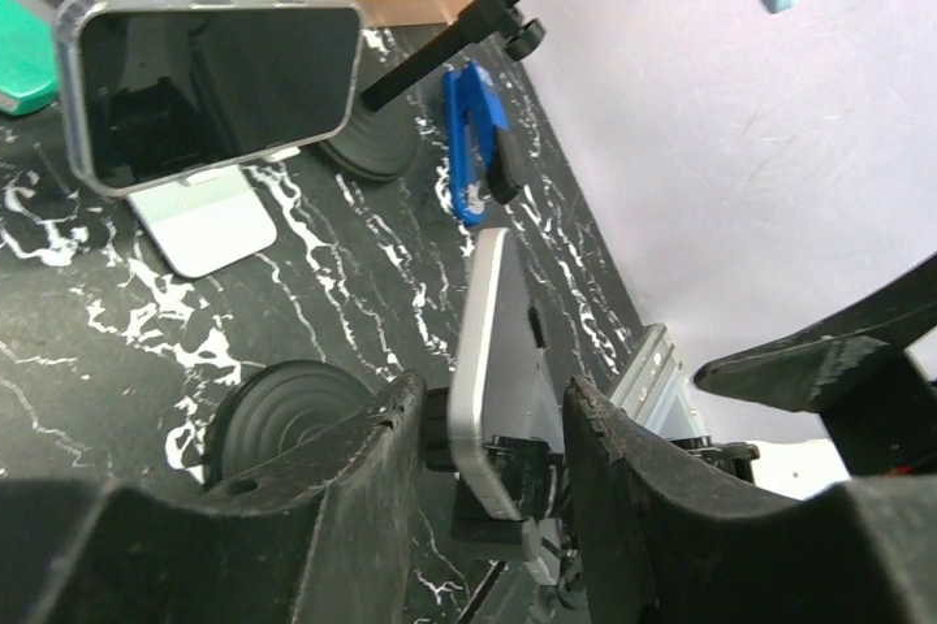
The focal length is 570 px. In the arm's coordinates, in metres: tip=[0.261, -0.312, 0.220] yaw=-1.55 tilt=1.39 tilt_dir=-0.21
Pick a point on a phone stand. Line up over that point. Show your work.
Phone stand: at (371, 148)
Spot straight below the gripper: (492, 384)
Gap right in the image ≈ 0.081 m (measured in the arm's xy plane; from this camera angle, the point appears left of the landing spot)
Gap up in the image ≈ 0.229 m
Image right, in the arm's axes = (cos(yaw), sin(yaw)) = (cos(-1.55), sin(-1.55)) = (0.021, -1.000)
Image up, in the arm's axes = (-sin(yaw), cos(yaw)) = (1.000, 0.021)
Move = gap right · image right + gap up · image up = 0.081 · (0.021, -1.000) + 0.229 · (1.000, 0.021) = (0.231, -0.076) m
New position = tip + move = (0.261, -0.312) + (0.231, -0.076) = (0.492, -0.388) m
Length of the move = √(0.231² + (-0.076)²) = 0.243 m
Already lined up (within 0.02 m)? 0.243 ≥ 0.02, so no
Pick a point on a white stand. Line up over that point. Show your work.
White stand: at (202, 213)
Spot straight below the gripper: (492, 384)
Gap right in the image ≈ -0.014 m
Gap up in the image ≈ 0.131 m
Image right, in the arm's axes = (cos(yaw), sin(yaw)) = (cos(-1.55), sin(-1.55)) = (0.021, -1.000)
Image up, in the arm's axes = (-sin(yaw), cos(yaw)) = (1.000, 0.021)
Move = gap right · image right + gap up · image up = -0.014 · (0.021, -1.000) + 0.131 · (1.000, 0.021) = (0.131, 0.017) m
New position = tip + move = (0.261, -0.312) + (0.131, 0.017) = (0.392, -0.295) m
Length of the move = √(0.131² + 0.017²) = 0.132 m
Already lined up (within 0.02 m)? 0.132 ≥ 0.02, so no
